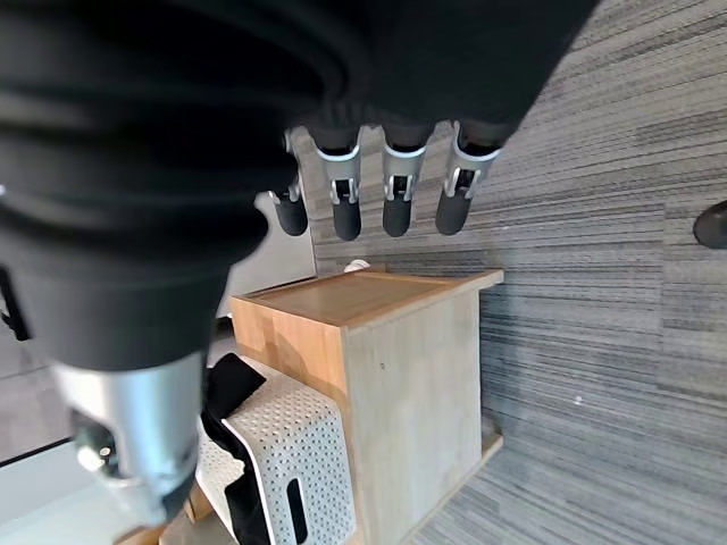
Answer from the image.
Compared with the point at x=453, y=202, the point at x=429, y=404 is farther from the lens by 464 mm.
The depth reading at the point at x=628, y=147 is 548 mm.
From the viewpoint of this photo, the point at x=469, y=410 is 713 mm away.
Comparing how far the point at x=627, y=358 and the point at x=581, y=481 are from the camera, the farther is the point at x=581, y=481.
